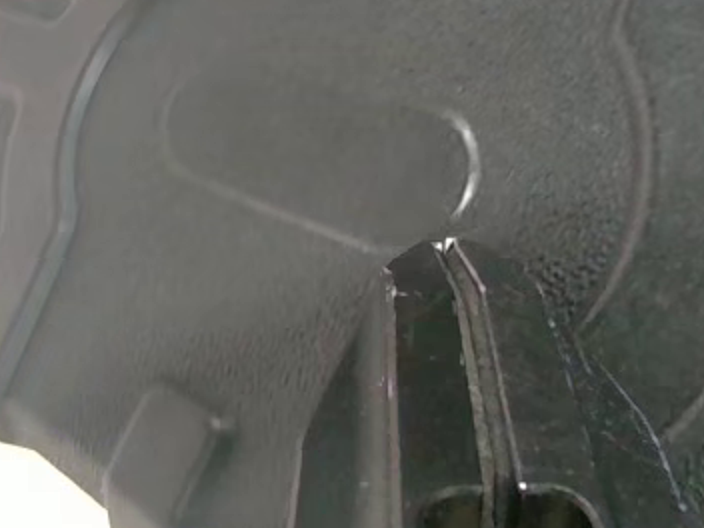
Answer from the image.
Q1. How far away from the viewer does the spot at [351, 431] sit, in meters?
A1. 0.068 meters

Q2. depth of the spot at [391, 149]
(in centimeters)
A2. 11.5 centimeters

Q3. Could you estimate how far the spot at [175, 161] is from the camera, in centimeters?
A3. 13.8 centimeters

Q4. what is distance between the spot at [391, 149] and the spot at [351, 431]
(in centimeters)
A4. 5.7 centimeters

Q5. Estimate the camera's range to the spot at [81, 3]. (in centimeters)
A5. 16.4 centimeters

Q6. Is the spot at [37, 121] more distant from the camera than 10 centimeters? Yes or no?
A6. yes

